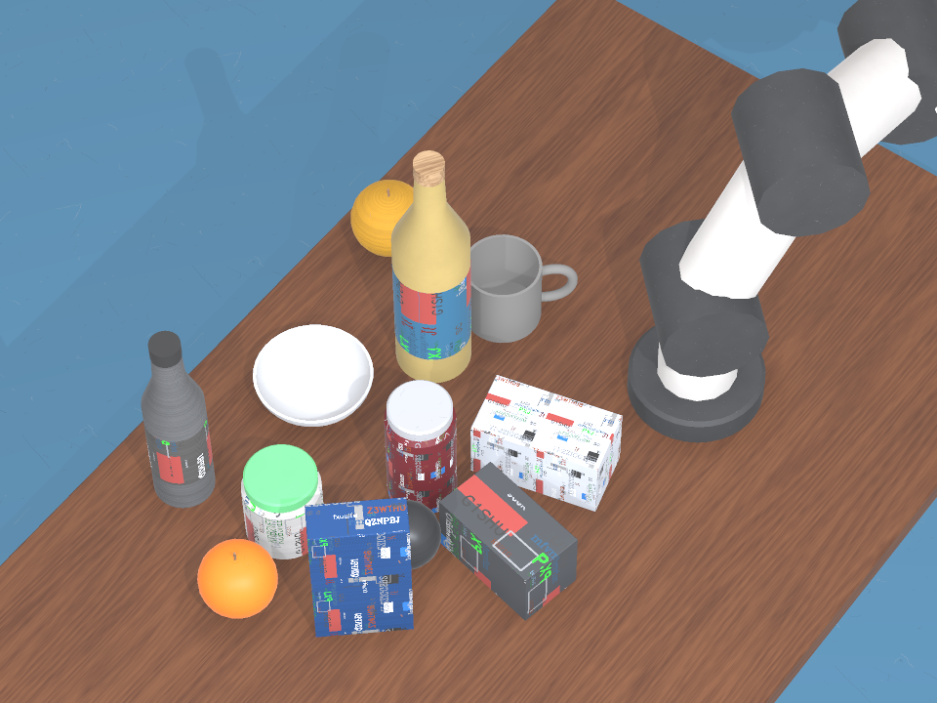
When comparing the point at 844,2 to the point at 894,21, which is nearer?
the point at 894,21

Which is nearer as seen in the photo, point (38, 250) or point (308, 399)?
point (308, 399)

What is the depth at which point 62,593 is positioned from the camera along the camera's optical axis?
2.931m

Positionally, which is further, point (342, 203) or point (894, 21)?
point (342, 203)

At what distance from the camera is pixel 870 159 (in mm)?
3234

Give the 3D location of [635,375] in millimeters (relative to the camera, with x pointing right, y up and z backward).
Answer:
(165, -24, -3032)

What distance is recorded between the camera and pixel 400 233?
2.921 meters

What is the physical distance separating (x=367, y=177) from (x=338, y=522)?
1.448 m

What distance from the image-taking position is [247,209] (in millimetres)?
4133

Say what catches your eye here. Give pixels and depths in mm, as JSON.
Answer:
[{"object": "box", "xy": [547, 441], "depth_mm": 2939}, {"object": "bowl", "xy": [312, 375], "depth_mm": 3072}]

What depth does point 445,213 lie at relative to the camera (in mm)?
2897

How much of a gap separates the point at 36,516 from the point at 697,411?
3.766ft

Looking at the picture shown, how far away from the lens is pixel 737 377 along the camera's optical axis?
3030 mm

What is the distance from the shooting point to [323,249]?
316.9 centimetres

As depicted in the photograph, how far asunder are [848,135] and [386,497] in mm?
588

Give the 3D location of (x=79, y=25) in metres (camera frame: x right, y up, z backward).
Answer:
(-0.547, 0.458, -4.326)

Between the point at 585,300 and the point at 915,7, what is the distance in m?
0.460

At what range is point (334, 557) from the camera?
2.788 m
